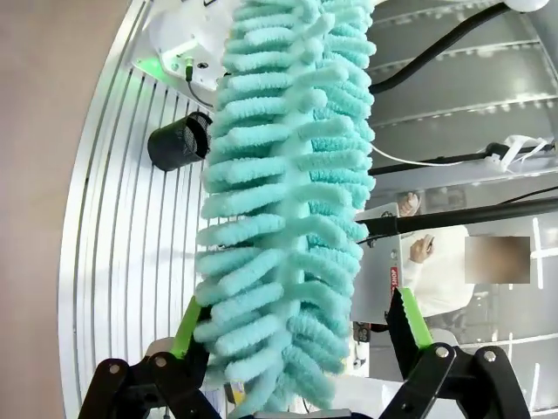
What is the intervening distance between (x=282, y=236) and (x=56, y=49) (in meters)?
0.330

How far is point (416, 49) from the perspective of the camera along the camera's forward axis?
2.338 metres

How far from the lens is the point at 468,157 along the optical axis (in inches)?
41.17

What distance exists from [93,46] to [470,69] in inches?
106.38

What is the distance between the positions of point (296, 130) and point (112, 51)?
520 mm

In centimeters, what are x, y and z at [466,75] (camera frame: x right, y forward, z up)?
(153.0, 208.1, 112.9)

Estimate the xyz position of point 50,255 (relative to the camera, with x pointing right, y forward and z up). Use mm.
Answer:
(-211, 236, -38)

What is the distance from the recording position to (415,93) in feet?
7.599

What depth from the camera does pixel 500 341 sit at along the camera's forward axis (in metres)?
1.762

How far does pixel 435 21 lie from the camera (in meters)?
2.229

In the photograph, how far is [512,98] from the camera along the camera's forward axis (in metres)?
1.899

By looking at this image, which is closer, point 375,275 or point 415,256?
point 375,275

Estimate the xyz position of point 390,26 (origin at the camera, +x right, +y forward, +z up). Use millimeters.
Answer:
(1040, 2470, 1754)

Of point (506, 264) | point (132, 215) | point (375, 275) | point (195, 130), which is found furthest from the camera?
point (506, 264)

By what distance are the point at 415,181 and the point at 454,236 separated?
108.5cm

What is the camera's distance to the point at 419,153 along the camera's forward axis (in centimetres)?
231.5

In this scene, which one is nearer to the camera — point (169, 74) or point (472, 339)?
point (169, 74)

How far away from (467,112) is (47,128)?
8.639 ft

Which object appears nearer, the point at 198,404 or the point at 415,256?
the point at 198,404

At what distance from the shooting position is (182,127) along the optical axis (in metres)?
0.485

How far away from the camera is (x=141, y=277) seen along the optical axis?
47.5cm

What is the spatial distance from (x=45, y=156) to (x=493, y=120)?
268.1 cm

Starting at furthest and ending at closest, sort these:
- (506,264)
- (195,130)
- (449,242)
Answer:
1. (449,242)
2. (506,264)
3. (195,130)
